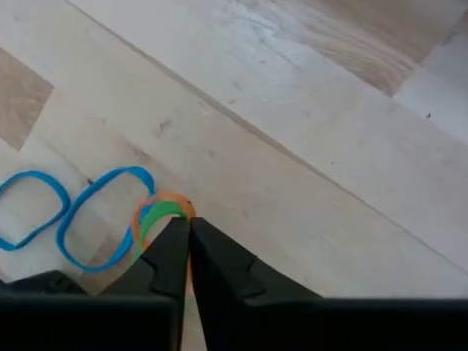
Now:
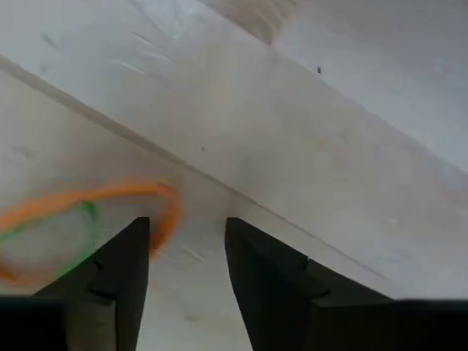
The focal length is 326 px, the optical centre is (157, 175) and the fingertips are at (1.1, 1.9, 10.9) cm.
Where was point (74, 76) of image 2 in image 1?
[250, 108]
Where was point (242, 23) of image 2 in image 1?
[371, 82]
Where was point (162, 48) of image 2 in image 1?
[311, 95]
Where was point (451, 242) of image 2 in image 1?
out of view
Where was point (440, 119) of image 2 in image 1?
out of view
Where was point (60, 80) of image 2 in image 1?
[240, 110]
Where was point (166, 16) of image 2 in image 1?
[315, 75]
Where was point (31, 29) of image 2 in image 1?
[224, 77]
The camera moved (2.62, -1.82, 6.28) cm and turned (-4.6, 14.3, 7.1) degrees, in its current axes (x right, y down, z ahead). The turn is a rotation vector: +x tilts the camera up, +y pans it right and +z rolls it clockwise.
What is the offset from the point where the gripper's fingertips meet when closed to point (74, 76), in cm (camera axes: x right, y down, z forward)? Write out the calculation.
Same point in image 1: (250, 108)
Lens distortion: small
With the camera's turn undone = (250, 108) rotated by (4.6, -14.3, -7.1) degrees = (157, 77)
Parallax in x = 157 - 74 = 83 px
Pixels from centre = 157 - 157 = 0 px
Depth = (focal length * move right - pixels from centre * move ahead) / parallax = (326 * 2.62 - 0 * 6.28) / 83 = (854.12 - 0) / 83 = 854.12 / 83 = 10.3 cm
Right of the camera = (x - centre x) * depth / focal length = (74 - 157) * 10.3 / 326 = -2.6 cm
Down from the camera = (y - centre y) * depth / focal length = (76 - 175) * 10.3 / 326 = -3.1 cm
Offset = (right, down, depth) - fingertips = (-2.6, -3.1, 10.3) - (1.1, 1.9, 10.9) = (-3.7, -5.0, -0.6) cm
Between the fingers? no
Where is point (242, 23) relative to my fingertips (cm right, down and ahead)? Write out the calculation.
Same point in image 1: (371, 82)
Lens distortion: small
With the camera's turn undone = (371, 82) rotated by (4.6, -14.3, -7.1) degrees = (260, 46)
Parallax in y = 46 - 23 = 23 px
Pixels from centre = 46 - 175 = -129 px
Depth = (focal length * move down - pixels from centre * move ahead) / parallax = (326 * (-1.82) - (-129) * 6.28) / 23 = (-593.32 - (-810.12)) / 23 = 216.8 / 23 = 9.4 cm
Right of the camera = (x - centre x) * depth / focal length = (242 - 157) * 9.4 / 326 = 2.5 cm
Down from the camera = (y - centre y) * depth / focal length = (23 - 175) * 9.4 / 326 = -4.4 cm
Offset = (right, down, depth) - fingertips = (2.5, -4.4, 9.4) - (1.1, 1.9, 10.9) = (1.4, -6.3, -1.5) cm
Between the fingers? no
